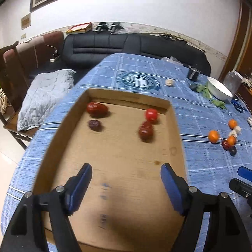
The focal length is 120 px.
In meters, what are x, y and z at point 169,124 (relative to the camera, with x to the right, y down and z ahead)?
(0.092, -0.003, 0.245)

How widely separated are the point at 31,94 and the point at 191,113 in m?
0.814

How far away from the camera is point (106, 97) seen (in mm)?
270

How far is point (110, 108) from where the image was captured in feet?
0.881

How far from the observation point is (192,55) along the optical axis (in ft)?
3.343

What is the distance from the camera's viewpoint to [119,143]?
0.208 meters

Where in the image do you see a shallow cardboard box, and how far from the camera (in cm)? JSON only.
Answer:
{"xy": [176, 131], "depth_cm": 20.7}

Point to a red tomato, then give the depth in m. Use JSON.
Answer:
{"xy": [151, 114], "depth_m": 0.238}

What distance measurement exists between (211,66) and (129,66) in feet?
4.718

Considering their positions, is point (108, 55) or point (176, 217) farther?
point (108, 55)

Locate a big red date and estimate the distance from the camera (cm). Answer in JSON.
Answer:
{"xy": [96, 109], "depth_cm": 23.0}

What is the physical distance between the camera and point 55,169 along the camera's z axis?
0.156 meters

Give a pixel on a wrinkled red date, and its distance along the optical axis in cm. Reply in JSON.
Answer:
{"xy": [145, 131], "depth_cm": 20.5}

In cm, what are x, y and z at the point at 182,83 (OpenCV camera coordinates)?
(22.9, -17.8, 42.7)

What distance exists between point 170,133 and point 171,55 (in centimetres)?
121.6

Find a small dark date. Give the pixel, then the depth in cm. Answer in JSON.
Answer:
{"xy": [94, 124], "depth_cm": 21.2}

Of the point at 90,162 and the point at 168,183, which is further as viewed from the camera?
the point at 90,162

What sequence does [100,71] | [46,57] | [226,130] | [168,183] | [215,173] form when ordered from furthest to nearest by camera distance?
[46,57]
[100,71]
[226,130]
[215,173]
[168,183]

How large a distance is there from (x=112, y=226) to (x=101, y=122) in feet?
0.616

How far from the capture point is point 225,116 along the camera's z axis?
12.64 inches

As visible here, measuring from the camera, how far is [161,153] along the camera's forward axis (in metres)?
0.204

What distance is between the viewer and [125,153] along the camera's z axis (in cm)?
19.5
